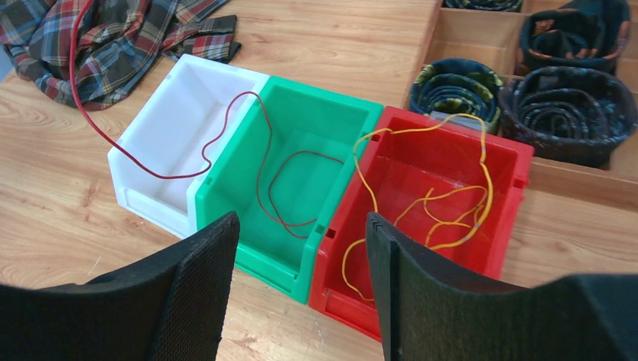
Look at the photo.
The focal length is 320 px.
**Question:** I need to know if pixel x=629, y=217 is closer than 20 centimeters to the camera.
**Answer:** No.

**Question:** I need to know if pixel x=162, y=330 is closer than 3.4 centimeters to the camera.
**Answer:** No.

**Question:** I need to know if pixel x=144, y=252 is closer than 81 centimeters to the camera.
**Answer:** Yes.

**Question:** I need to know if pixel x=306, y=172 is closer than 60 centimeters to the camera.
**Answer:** Yes.

